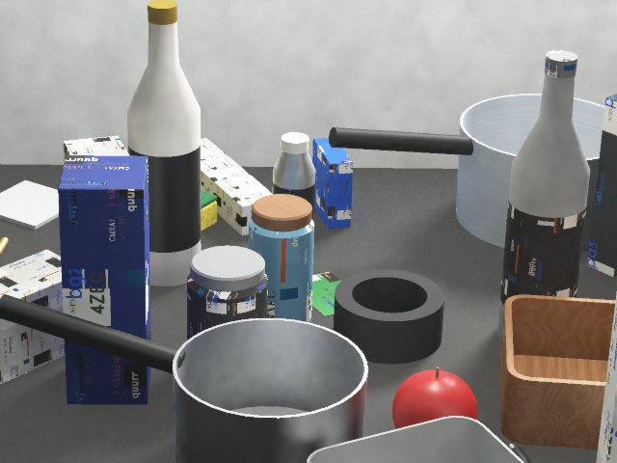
the bottle seen at (x=168, y=149) distance from lens - 1.7 m
depth of the surface at (x=0, y=107) - 2.3 m
farther one between the pot seen at (x=238, y=382) and the tile seen at (x=29, y=204) - the tile
closest to lens, the surface at (x=538, y=100) or the surface at (x=445, y=442) - the surface at (x=445, y=442)
real distance the pot seen at (x=238, y=382) to the tile seen at (x=29, y=204) - 0.5 m
the surface at (x=83, y=265) vs the surface at (x=503, y=143) farther - the surface at (x=503, y=143)
the surface at (x=445, y=442) to the bottle seen at (x=168, y=149) straight line - 0.5 m
